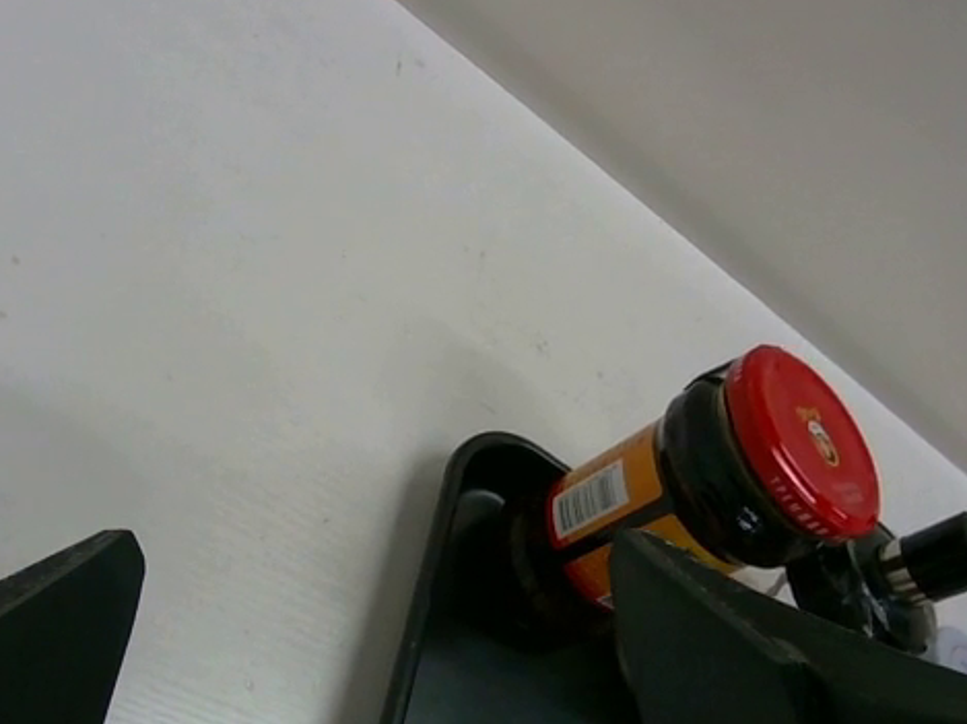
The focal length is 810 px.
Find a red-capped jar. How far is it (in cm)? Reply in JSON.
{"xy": [753, 473], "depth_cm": 23.3}
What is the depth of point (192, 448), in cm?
28.0
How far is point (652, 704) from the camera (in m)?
0.125
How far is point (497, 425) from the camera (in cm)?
37.7
